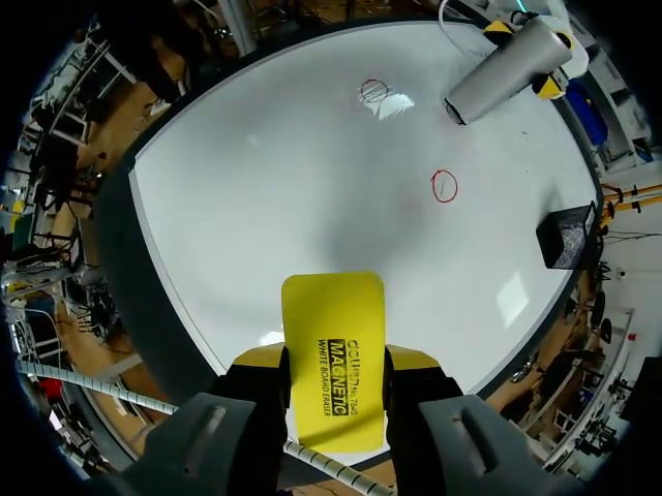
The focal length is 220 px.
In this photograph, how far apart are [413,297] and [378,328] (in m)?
0.14

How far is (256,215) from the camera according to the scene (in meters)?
0.22

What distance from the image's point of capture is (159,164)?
0.709 ft

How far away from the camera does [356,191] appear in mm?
219

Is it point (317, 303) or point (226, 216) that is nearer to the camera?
point (317, 303)

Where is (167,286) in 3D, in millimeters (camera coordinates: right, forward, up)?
(-214, 213, -43)

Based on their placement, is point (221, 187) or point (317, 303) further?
point (221, 187)

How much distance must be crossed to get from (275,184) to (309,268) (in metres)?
0.10

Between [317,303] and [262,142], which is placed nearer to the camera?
[317,303]

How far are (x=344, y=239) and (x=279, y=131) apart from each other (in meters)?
0.15

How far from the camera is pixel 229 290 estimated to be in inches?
8.46

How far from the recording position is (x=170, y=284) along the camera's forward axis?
0.698ft

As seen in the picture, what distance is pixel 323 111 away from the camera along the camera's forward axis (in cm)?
22.1

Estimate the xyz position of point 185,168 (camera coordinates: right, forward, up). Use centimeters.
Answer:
(-19.4, 21.7, 10.8)

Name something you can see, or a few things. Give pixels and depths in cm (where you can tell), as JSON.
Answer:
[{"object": "probe", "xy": [507, 67]}, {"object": "yellow eraser", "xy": [333, 352], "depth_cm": 9.3}]

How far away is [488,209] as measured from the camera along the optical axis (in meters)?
0.22

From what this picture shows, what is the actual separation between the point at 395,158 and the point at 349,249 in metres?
0.12

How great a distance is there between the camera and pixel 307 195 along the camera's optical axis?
219mm
